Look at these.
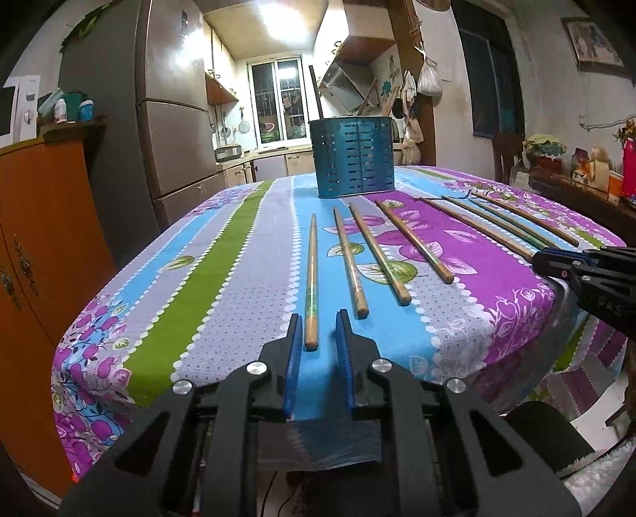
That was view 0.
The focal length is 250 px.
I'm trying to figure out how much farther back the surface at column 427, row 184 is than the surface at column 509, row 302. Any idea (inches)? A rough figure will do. 13 inches behind.
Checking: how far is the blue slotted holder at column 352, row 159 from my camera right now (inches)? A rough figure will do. Depth: 15 inches.
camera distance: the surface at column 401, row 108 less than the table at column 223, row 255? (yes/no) no
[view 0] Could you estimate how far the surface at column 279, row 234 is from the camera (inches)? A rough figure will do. The depth is 11 inches.
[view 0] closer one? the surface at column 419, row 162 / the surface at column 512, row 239 That would be the surface at column 512, row 239.
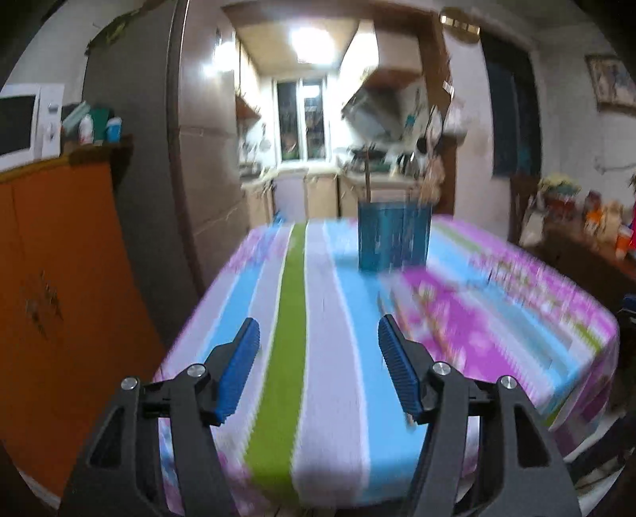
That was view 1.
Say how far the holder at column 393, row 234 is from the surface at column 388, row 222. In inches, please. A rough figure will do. Just about 1 inch.
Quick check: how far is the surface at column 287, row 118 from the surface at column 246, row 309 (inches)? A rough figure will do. About 137 inches, straight-line.
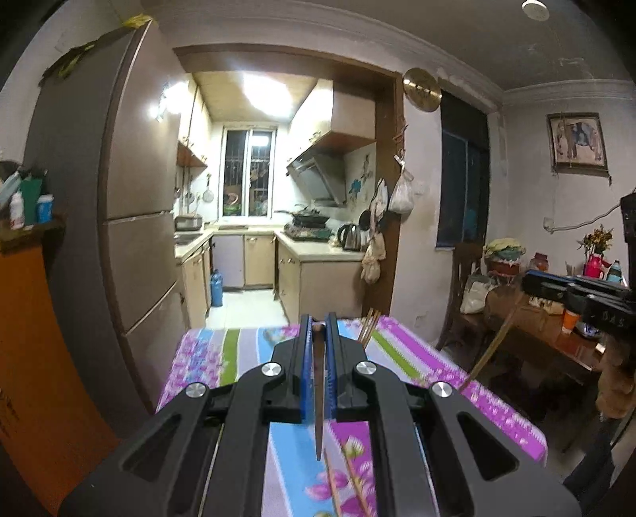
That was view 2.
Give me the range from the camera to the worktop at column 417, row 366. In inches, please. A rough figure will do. Maybe 24 inches.
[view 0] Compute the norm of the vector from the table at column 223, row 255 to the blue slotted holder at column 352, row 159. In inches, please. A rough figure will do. Somewhere around 11 inches.
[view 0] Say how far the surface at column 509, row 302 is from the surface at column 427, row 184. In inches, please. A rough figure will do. Looks like 15 inches.
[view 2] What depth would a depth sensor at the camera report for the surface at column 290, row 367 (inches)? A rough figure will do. The depth is 3 inches.
